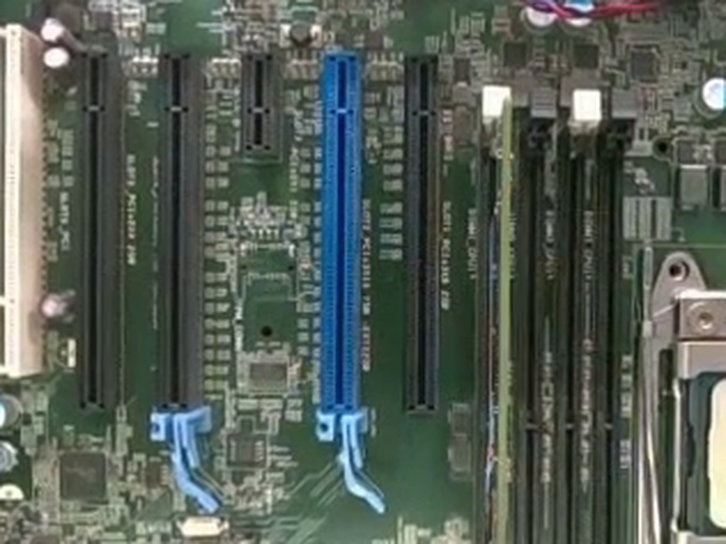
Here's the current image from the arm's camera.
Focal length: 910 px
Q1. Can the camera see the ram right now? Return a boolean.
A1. true

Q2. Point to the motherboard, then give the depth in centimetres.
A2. (304, 503), 23.6cm

